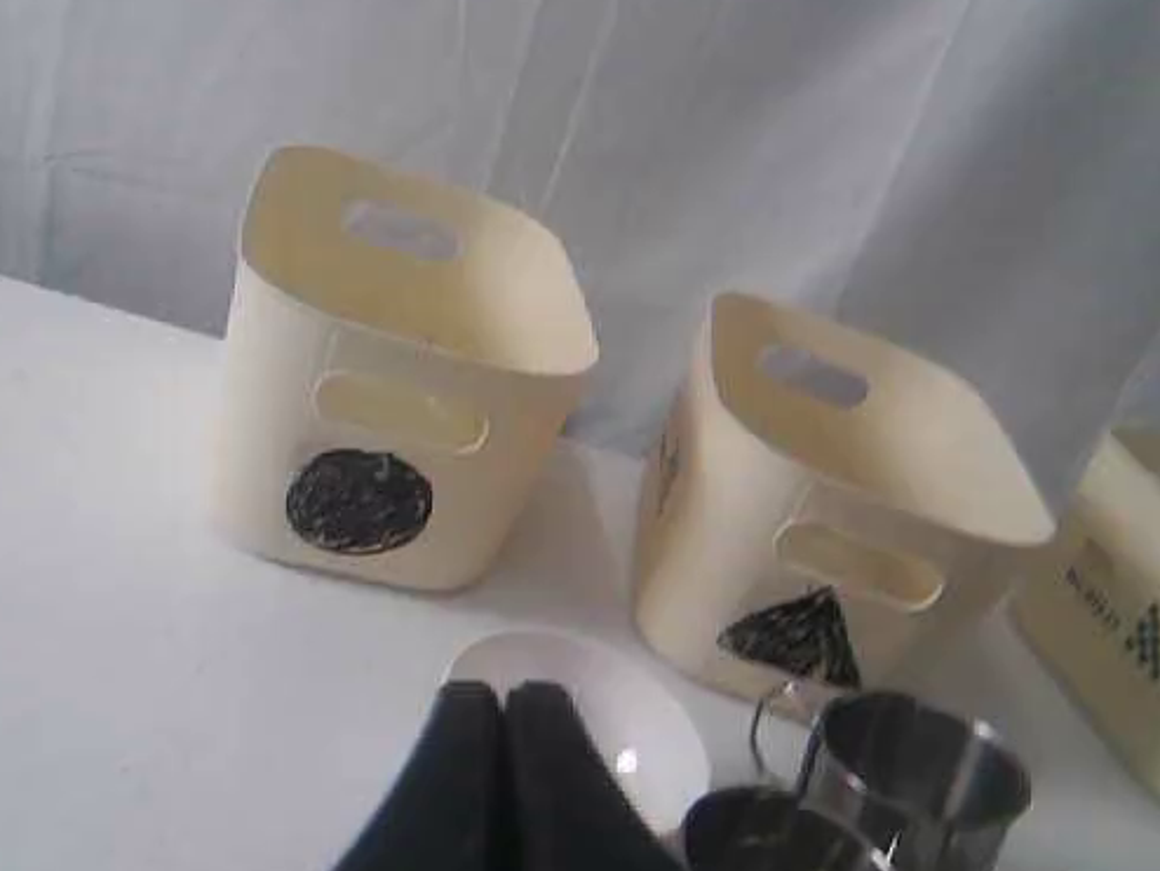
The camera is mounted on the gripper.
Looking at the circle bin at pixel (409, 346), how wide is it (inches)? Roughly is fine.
Edge to edge, the circle bin at pixel (409, 346) spans 6 in.
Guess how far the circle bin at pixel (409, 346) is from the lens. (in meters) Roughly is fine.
The circle bin at pixel (409, 346) appears at a camera distance of 0.50 m.
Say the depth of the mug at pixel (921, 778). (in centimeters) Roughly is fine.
The mug at pixel (921, 778) lies at roughly 52 cm from the camera.
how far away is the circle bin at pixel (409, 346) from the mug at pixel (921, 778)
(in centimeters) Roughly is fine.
The distance from the mug at pixel (921, 778) to the circle bin at pixel (409, 346) is 30 cm.
